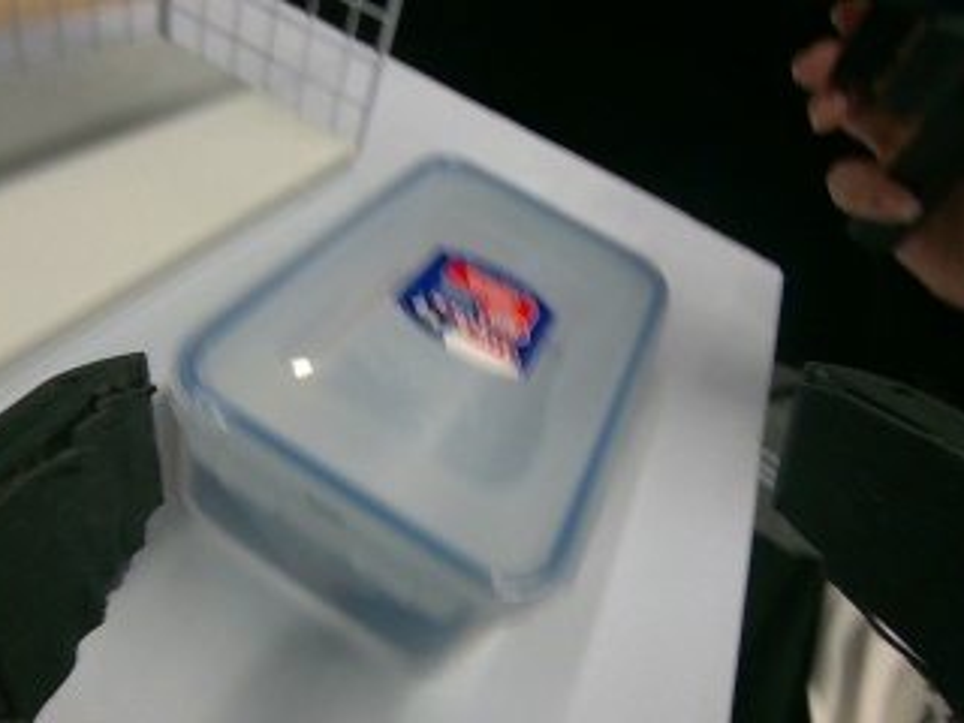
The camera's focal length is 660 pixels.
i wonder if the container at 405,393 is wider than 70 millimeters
Yes

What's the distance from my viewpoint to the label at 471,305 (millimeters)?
227 millimeters

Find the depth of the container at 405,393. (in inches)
7.6 inches

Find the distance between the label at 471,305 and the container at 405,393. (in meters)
0.050 meters

